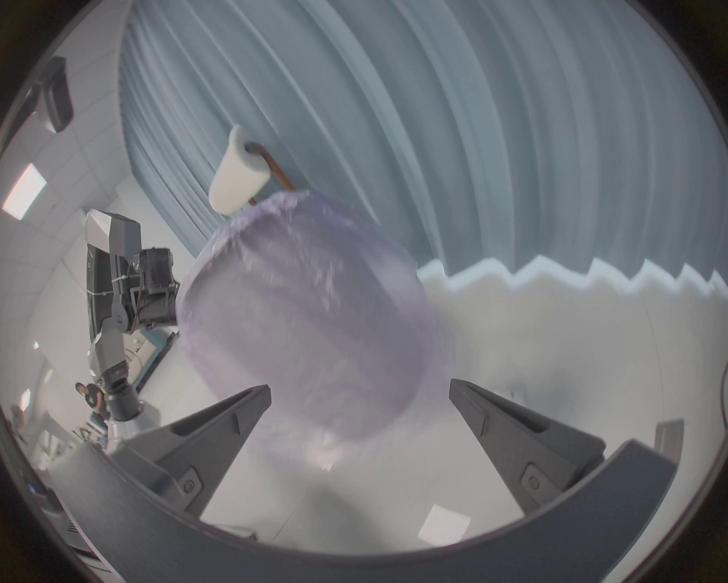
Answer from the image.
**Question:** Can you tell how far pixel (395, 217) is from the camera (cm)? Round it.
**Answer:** 63cm

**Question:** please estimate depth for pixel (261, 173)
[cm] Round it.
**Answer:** 50cm

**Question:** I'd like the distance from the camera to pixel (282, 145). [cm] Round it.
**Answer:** 54cm

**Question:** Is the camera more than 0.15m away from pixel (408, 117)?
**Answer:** yes

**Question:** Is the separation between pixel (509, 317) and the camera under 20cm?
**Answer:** no

